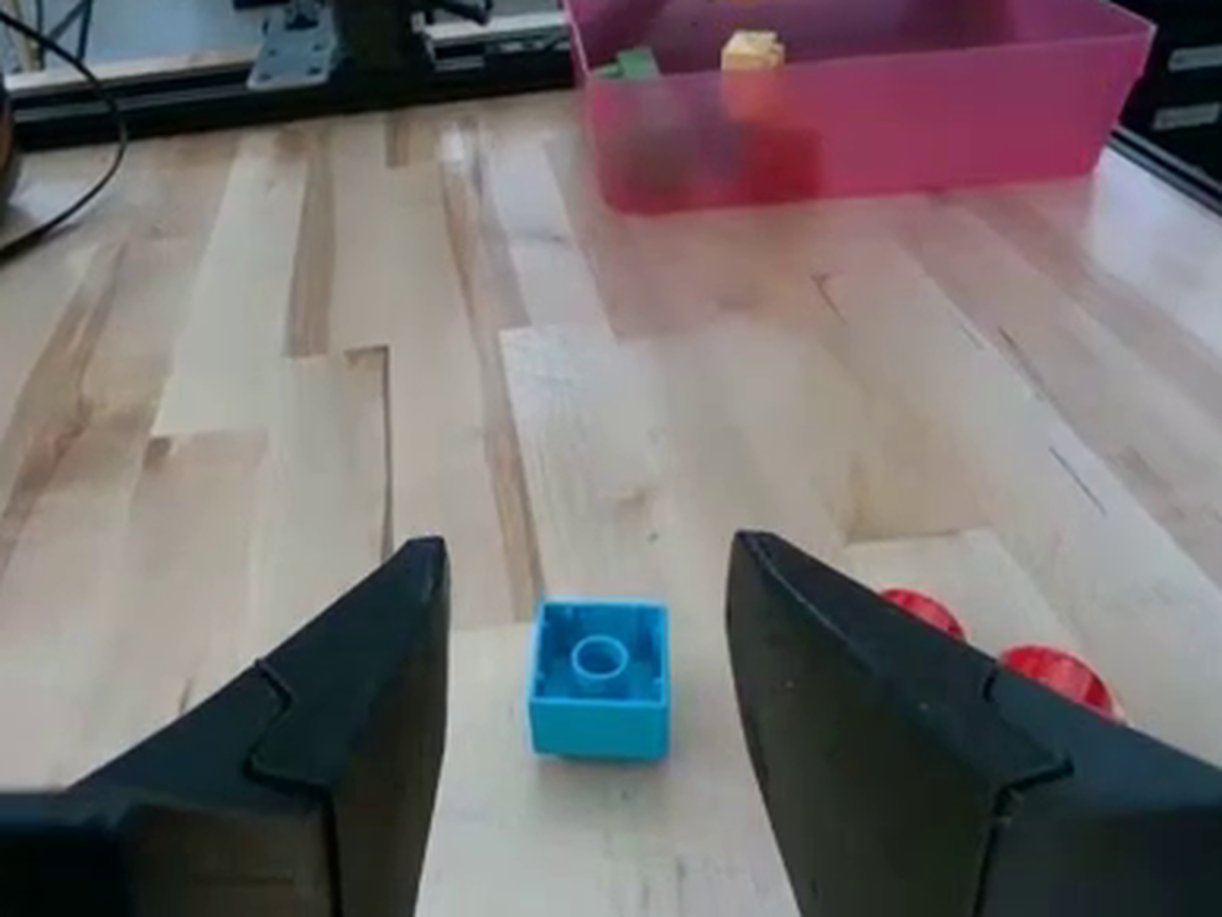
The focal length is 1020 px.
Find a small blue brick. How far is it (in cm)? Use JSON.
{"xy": [603, 638], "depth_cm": 24.5}
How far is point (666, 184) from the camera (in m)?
0.472
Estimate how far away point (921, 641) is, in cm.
7.9
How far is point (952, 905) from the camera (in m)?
0.064
